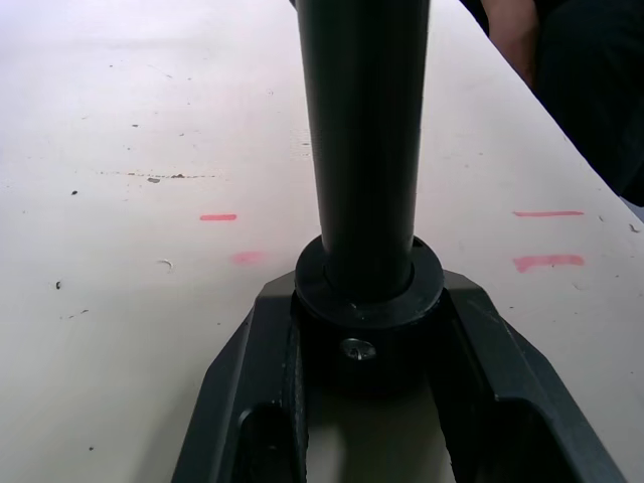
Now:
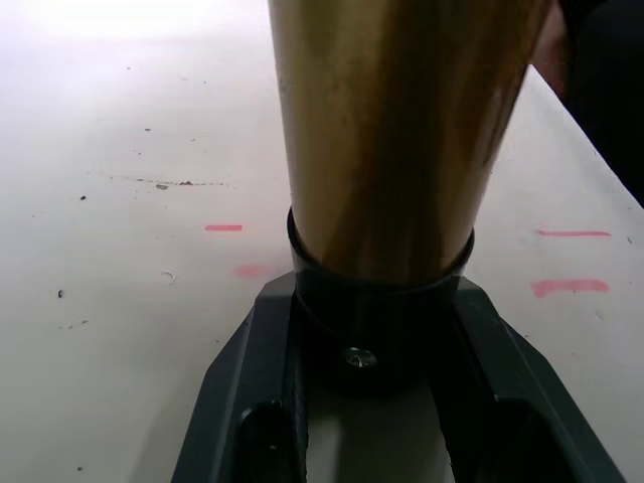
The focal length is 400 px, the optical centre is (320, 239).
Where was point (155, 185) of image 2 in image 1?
[147, 179]
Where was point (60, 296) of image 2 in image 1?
[58, 287]
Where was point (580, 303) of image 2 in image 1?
[559, 276]
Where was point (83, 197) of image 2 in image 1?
[74, 192]
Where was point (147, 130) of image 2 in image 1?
[135, 126]
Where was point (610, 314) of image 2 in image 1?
[586, 285]
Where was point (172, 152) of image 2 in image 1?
[161, 147]
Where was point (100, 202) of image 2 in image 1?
[91, 196]
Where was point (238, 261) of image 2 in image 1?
[235, 248]
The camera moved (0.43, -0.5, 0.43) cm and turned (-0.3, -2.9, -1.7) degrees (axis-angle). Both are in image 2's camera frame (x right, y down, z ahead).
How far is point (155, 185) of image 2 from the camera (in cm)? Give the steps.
Same point in image 1: (147, 179)
Lens distortion: small
With the camera's turn undone = (147, 179) rotated by (0.3, 2.9, 1.7) degrees = (172, 173)
Disparity in x = 172 - 155 = 17 px
Pixels from centre = 172 - 320 = -148 px
Depth = (focal length * move right - pixels from centre * move ahead) / disparity = (400 * 0.43 - (-148) * 0.43) / 17 = (172 - (-63.64)) / 17 = 235.64 / 17 = 13.9 cm
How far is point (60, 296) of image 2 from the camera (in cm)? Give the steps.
Same point in image 1: (58, 287)
Lens distortion: small
With the camera's turn undone = (58, 287) rotated by (0.3, 2.9, 1.7) degrees = (85, 276)
Disparity in x = 85 - 60 = 25 px
Pixels from centre = 85 - 320 = -235 px
Depth = (focal length * move right - pixels from centre * move ahead) / disparity = (400 * 0.43 - (-235) * 0.43) / 25 = (172 - (-101.05)) / 25 = 273.05 / 25 = 10.9 cm
